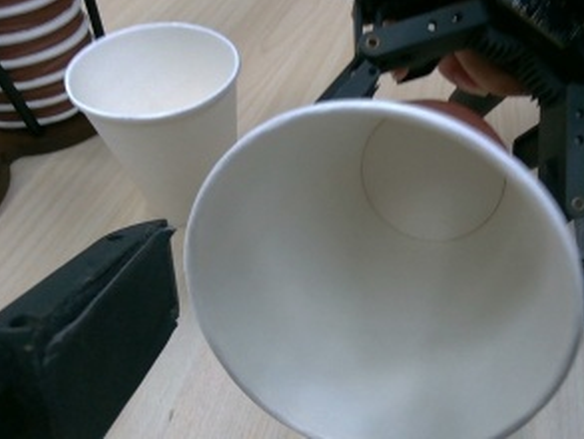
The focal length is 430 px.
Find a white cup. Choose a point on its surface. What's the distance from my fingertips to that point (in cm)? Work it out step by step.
Where the fingertips would meet: at (389, 224), depth ≈ 11.2 cm
White cup: at (152, 74), depth ≈ 22.8 cm
Forward = object depth - fingertip depth = 22.8 - 11.2 = 11.6 cm
Right of the fingertips ≈ -11.5 cm
Down from the fingertips ≈ -7.2 cm
Distance = √(forward² + right² + down²) = √(11.6² + (-11.5)² + (-7.2)²) = 17.9 cm
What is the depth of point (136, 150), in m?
0.196
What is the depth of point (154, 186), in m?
0.220
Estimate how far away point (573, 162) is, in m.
0.150
